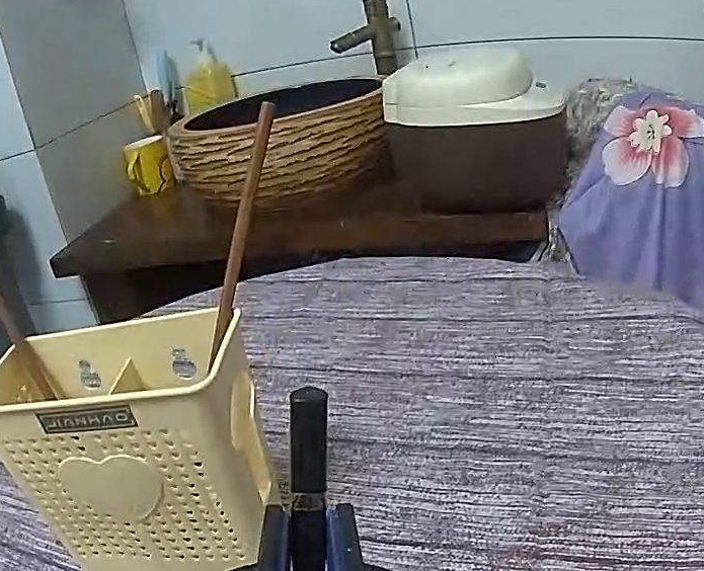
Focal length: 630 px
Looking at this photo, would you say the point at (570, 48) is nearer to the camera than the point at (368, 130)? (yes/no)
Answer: no
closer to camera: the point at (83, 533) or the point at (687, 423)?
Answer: the point at (83, 533)
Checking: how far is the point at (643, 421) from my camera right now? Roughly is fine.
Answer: 39 cm
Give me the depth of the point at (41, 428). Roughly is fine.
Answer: 27 cm
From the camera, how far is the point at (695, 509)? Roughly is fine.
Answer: 32 cm
